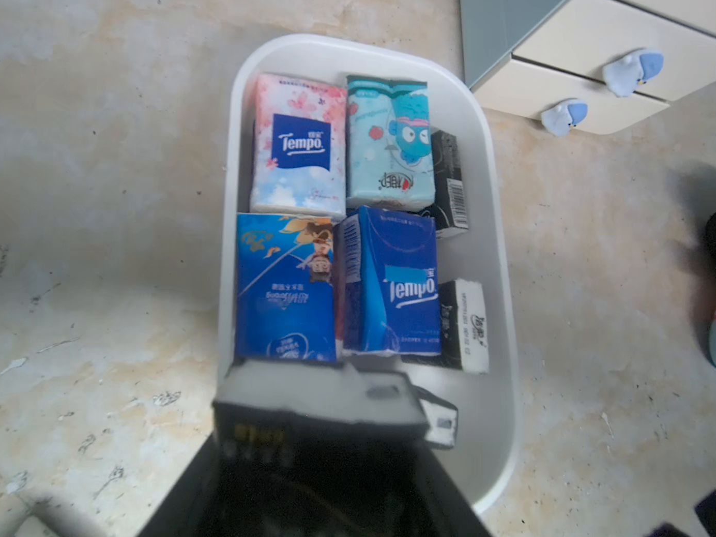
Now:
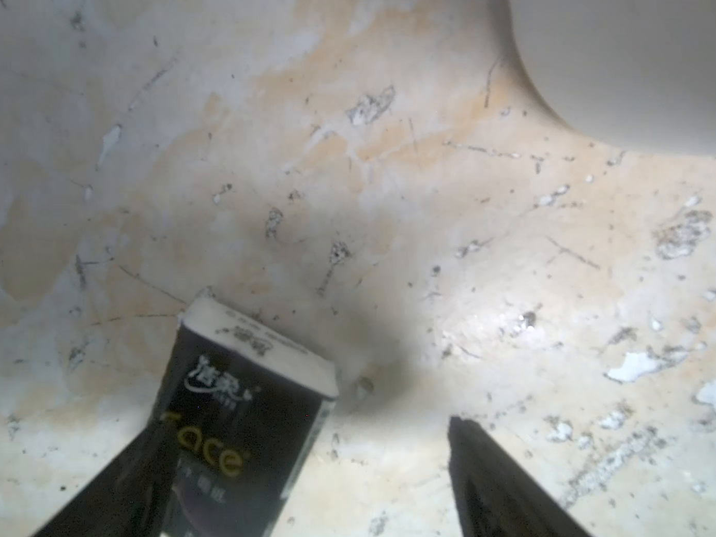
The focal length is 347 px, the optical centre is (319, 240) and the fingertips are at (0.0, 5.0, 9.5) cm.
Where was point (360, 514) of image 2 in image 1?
out of view
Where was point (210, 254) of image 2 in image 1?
[38, 450]
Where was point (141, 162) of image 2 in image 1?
[27, 382]
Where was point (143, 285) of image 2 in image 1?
out of view
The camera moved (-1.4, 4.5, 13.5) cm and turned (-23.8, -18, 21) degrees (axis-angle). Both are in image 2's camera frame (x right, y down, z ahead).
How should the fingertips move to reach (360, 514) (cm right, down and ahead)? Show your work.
Same point in image 1: out of view, so can't triangulate
Estimated depth ≈ 12.2 cm
Right of the camera ≈ 1.4 cm
Down from the camera ≈ 9.0 cm
From the fingertips = (right, down, depth) - fingertips = (1.4, 9.0, 12.2) - (0.0, 5.0, 9.5) = (1.4, 4.0, 2.7) cm
Is that point where the fingertips would close? no
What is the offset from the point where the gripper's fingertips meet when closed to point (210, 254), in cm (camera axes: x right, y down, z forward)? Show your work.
Same point in image 1: (38, 450)
Lens distortion: small, but non-square pixels can throw off triangulation
Estimated depth ≈ 11.1 cm
Right of the camera = (x - centre x) * depth / focal length = (210 - 319) * 11.1 / 347 = -3.5 cm
Down from the camera = (y - centre y) * depth / focal length = (254 - 240) * 11.1 / 347 = 0.4 cm
From the fingertips = (right, down, depth) - fingertips = (-3.5, 0.4, 11.1) - (0.0, 5.0, 9.5) = (-3.5, -4.6, 1.6) cm
Is that point where the fingertips would close? no
